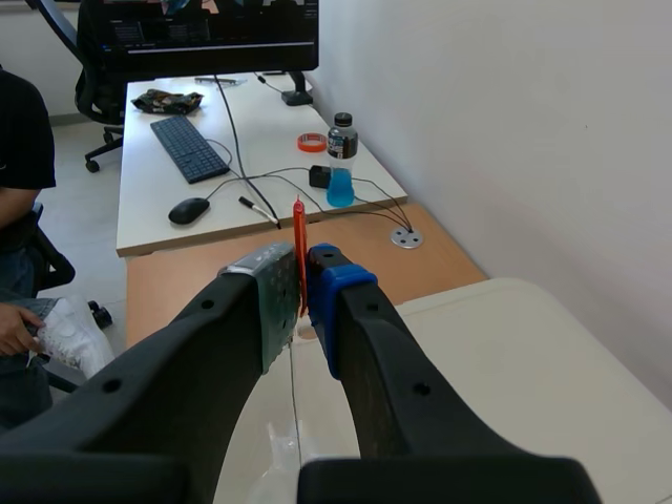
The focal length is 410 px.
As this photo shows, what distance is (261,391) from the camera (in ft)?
1.350

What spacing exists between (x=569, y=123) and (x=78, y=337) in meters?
1.074

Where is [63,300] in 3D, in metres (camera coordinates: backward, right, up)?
(-0.990, -0.679, -0.125)

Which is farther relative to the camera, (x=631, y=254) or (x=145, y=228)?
(x=145, y=228)

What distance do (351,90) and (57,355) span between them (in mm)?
1072

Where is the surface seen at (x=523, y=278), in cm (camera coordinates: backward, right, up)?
(-77.8, 34.5, -5.6)

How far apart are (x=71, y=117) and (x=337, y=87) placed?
2294 mm

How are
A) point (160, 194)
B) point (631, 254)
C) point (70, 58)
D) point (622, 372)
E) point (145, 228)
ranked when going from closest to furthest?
point (622, 372) < point (631, 254) < point (145, 228) < point (160, 194) < point (70, 58)

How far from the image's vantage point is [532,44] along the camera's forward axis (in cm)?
64.7

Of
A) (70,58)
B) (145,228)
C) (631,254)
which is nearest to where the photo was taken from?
(631,254)

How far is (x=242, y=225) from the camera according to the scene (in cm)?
94.5

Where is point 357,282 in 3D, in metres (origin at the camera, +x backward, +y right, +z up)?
(-0.103, 0.004, -0.008)

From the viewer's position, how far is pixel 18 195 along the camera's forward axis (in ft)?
3.303

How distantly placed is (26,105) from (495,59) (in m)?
1.074

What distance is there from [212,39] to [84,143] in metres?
2.027

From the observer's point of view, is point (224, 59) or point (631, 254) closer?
point (631, 254)

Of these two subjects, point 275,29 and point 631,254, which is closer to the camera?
point 631,254

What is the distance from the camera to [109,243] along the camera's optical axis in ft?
6.373

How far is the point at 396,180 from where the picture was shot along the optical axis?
115.5 cm

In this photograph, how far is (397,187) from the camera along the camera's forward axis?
1.092m

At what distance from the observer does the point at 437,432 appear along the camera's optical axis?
57 mm

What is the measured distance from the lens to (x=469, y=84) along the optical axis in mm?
800

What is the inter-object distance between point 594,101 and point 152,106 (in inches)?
51.44
